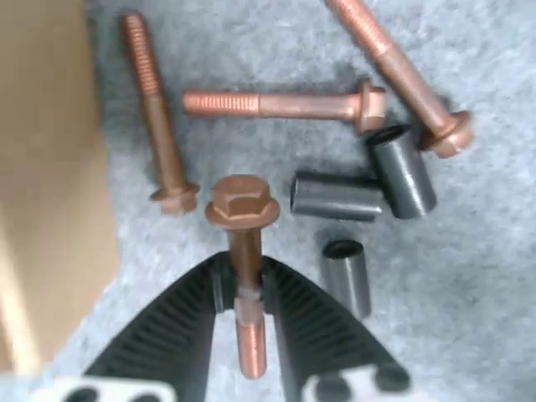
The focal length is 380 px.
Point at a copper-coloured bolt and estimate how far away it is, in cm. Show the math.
Position in the image: (176, 196)
Edge pixels: (151, 50), (178, 214)
Size in pixels = √((178 − 151)² + (214 − 50)²) = 166 px
True size ≈ 6.3 cm
Depth = focal length × true size ÷ size in pixels = 380 × 6.3 ÷ 166 = 14.4 cm
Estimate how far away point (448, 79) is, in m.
0.144
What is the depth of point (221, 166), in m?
0.160
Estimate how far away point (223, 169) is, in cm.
16.1
